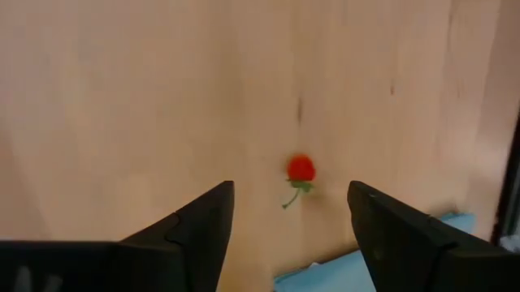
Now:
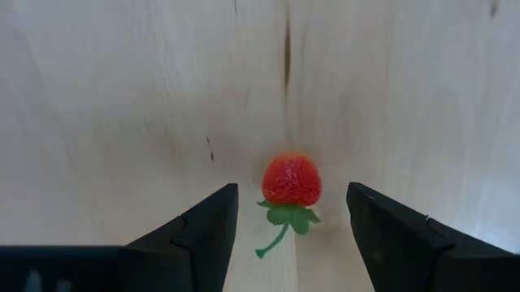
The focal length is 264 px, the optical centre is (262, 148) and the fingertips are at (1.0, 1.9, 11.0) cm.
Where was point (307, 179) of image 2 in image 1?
[309, 168]
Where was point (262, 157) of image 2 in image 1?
[285, 155]
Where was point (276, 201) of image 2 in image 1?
[294, 176]
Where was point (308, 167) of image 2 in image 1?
[309, 162]
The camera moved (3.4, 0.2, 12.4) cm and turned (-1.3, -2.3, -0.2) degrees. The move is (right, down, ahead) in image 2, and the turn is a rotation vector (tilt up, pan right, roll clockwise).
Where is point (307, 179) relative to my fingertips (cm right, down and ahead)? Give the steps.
In image 1: (309, 168)
Lens distortion: small, but there's too little parallax to triangulate reliably
Depth ≈ 12.3 cm
Right of the camera = (x - centre x) × depth / focal length = (307 - 262) × 12.3 / 264 = 2.1 cm
Down from the camera = (y - centre y) × depth / focal length = (179 - 148) × 12.3 / 264 = 1.4 cm
From the fingertips = (right, down, depth) - fingertips = (2.1, 1.4, 12.3) - (1.0, 1.9, 11.0) = (1.1, -0.5, 1.3) cm
If I closed now, would that point be between the fingertips? maybe
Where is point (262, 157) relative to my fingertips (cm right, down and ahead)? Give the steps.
In image 1: (285, 155)
Lens distortion: small
Without the rotation = (285, 155) rotated by (1.3, 2.3, 0.2) degrees = (296, 149)
Parallax in x = 296 - 262 = 34 px
Pixels from centre = 296 - 262 = 34 px
Depth = (focal length × move right - pixels from centre × move ahead) / parallax = (264 × 3.4 - 34 × 12.4) / 34 = (897.6 - 421.6) / 34 = 476 / 34 = 14.0 cm
Right of the camera = (x - centre x) × depth / focal length = (262 - 262) × 14.0 / 264 = 0.0 cm
Down from the camera = (y - centre y) × depth / focal length = (157 - 148) × 14.0 / 264 = 0.5 cm
From the fingertips = (right, down, depth) - fingertips = (0.0, 0.5, 14.0) - (1.0, 1.9, 11.0) = (-1.0, -1.4, 3.0) cm
If I closed now, would that point be between the fingertips? no
